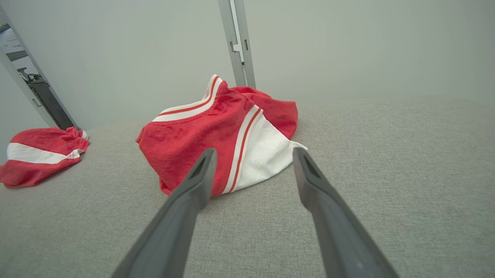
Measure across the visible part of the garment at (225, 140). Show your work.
Real size ≈ 12.5 cm
Edges: (203, 97), (248, 185)
Size in pixels = √((248 - 203)² + (185 - 97)²) = 99 px
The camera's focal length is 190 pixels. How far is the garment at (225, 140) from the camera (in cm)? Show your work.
Distance from the camera = focal length × real size / size in pixels = 190 × 12.5 / 99 = 24.0 cm
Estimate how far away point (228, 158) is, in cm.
22.8
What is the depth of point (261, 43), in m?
0.668
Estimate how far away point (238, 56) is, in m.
0.709
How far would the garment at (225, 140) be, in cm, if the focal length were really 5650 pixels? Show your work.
Distance from the camera = focal length × real size / size in pixels = 5650 × 12.5 / 99 = 713.4 cm
